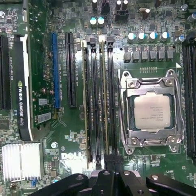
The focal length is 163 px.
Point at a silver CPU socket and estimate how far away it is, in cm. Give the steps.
Position in the image: (153, 110)
Edges: (149, 78), (153, 145)
Apparent size = √((153 - 149)² + (145 - 78)²) = 67 px
Actual size ≈ 8.2 cm
Distance = focal length · actual size / apparent size = 163 · 8.2 / 67 = 19.9 cm
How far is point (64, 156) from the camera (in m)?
0.200
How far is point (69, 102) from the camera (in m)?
0.193
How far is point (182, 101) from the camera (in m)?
0.201
